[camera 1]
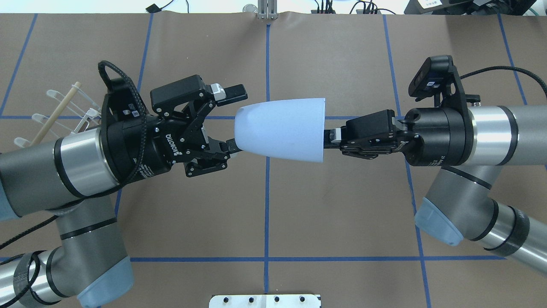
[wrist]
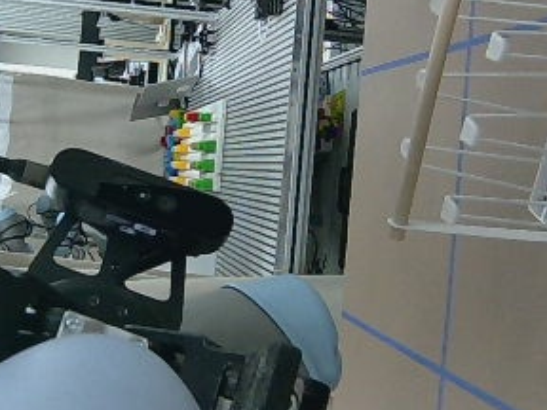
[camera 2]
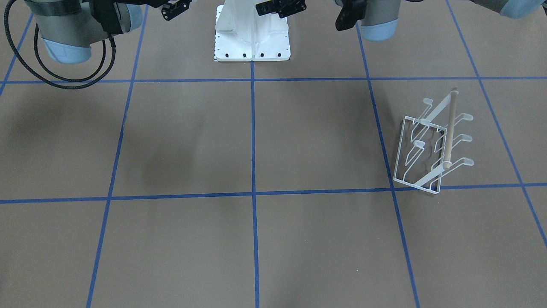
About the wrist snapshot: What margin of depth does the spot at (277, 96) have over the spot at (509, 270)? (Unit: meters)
1.180 meters
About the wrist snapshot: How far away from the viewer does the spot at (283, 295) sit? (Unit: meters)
0.514 meters
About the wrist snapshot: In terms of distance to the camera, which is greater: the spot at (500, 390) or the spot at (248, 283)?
The spot at (500, 390)
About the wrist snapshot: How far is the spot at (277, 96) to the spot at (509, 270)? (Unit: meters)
1.247 meters
